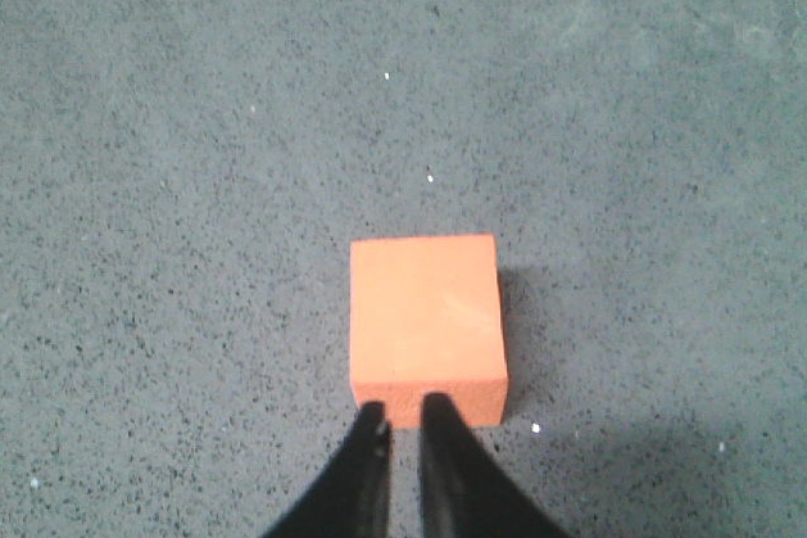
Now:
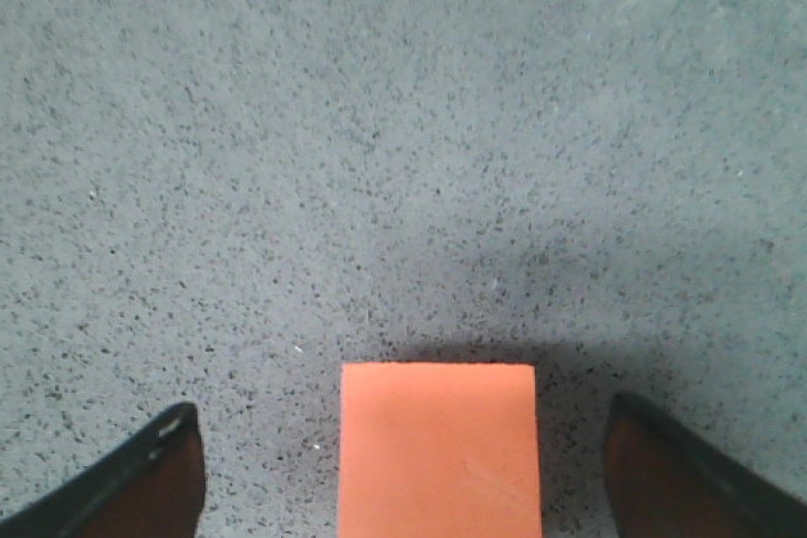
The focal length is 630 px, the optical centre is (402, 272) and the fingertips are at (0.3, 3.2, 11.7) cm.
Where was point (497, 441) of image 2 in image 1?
[467, 284]
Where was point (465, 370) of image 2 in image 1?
[441, 241]
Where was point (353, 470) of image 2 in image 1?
[361, 310]
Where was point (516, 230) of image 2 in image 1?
[490, 190]
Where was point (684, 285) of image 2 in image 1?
[627, 220]
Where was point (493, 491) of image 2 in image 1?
[465, 316]
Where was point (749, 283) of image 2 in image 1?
[680, 215]
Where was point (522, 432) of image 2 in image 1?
[486, 278]
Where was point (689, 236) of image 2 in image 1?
[629, 186]
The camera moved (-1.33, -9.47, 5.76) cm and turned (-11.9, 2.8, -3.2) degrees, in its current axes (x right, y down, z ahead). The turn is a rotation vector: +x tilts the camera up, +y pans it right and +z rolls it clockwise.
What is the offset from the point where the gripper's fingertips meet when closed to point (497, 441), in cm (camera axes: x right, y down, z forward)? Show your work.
Same point in image 1: (467, 284)
Lens distortion: small
Without the rotation = (467, 284) rotated by (11.9, -2.8, 3.2) degrees = (440, 155)
Disparity in y = 155 − 441 = -286 px
Pixels from centre = 155 − 272 = -117 px
Depth = (focal length × move down − pixels from centre × move ahead) ÷ disparity = (630 × (-9.47) − (-117) × 5.76) ÷ (-286) = (-5966.1 − (-673.92)) ÷ (-286) = -5292.18 ÷ (-286) = 18.5 cm
Right of the camera = (x − centre x) × depth ÷ focal length = (497 − 402) × 18.5 ÷ 630 = 2.8 cm
Down from the camera = (y − centre y) × depth ÷ focal length = (441 − 272) × 18.5 ÷ 630 = 5.0 cm
From the fingertips = (right, down, depth) − fingertips = (2.8, 5.0, 18.5) − (0.3, 3.2, 11.7) = (2.5, 1.8, 6.8) cm
If I closed now, would that point be between the fingertips? no
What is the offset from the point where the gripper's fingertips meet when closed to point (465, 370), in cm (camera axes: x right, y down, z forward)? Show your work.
Same point in image 1: (441, 241)
Lens distortion: small
Without the rotation = (441, 241) rotated by (11.9, -2.8, 3.2) degrees = (416, 108)
Disparity in y = 108 − 370 = -262 px
Pixels from centre = 108 − 272 = -164 px
Depth = (focal length × move down − pixels from centre × move ahead) ÷ disparity = (630 × (-9.47) − (-164) × 5.76) ÷ (-262) = (-5966.1 − (-944.64)) ÷ (-262) = -5021.46 ÷ (-262) = 19.2 cm
Right of the camera = (x − centre x) × depth ÷ focal length = (465 − 402) × 19.2 ÷ 630 = 1.9 cm
Down from the camera = (y − centre y) × depth ÷ focal length = (370 − 272) × 19.2 ÷ 630 = 3.0 cm
From the fingertips = (right, down, depth) − fingertips = (1.9, 3.0, 19.2) − (0.3, 3.2, 11.7) = (1.6, -0.2, 7.5) cm
If I closed now, would that point be between the fingertips? no
